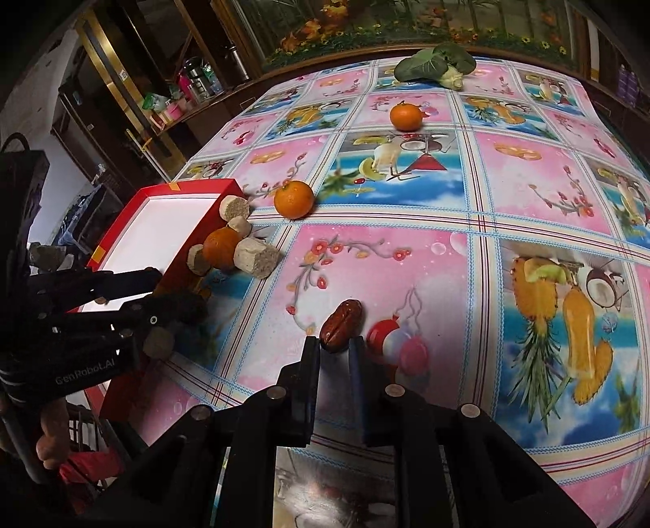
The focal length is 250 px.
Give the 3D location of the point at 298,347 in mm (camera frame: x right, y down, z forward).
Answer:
(-19, 40, 142)

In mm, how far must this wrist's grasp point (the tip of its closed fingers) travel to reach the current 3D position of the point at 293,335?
30

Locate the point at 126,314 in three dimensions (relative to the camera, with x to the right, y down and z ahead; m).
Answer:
(-0.108, 0.019, 0.098)

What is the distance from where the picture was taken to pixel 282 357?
5.57 inches

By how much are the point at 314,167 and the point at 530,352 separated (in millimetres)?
240

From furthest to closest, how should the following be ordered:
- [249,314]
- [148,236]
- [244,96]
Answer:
[244,96]
[148,236]
[249,314]

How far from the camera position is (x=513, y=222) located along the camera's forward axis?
5.44 inches

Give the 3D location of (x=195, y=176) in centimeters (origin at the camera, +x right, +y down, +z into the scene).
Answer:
(-21.9, -16.5, 33.3)

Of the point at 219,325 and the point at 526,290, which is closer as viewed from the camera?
the point at 526,290

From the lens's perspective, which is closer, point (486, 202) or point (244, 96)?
point (486, 202)

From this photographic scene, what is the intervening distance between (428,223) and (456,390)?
0.354ft

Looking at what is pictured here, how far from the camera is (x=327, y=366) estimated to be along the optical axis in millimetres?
130

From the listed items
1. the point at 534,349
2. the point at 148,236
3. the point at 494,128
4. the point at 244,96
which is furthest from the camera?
the point at 244,96

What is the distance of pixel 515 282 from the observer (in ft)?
0.395

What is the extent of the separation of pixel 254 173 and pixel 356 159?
126 millimetres

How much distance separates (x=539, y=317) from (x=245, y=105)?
1.609 m

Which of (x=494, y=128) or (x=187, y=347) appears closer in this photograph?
(x=187, y=347)

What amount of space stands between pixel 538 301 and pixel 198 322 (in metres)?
0.236

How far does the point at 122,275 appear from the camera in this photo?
143 mm

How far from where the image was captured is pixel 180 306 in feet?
0.462

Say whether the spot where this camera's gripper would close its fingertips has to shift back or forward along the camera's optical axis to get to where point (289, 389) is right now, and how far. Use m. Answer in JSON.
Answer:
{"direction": "back", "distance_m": 0.050}

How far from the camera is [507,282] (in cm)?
12.2

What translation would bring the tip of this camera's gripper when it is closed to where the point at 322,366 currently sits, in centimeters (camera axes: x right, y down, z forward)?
(-0.6, 1.1, 0.2)

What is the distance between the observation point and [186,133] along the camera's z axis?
4.856 feet

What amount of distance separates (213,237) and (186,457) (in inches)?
6.18

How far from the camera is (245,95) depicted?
110.3 cm

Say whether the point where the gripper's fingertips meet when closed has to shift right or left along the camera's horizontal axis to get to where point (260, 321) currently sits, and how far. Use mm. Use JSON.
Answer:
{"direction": "left", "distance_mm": 48}
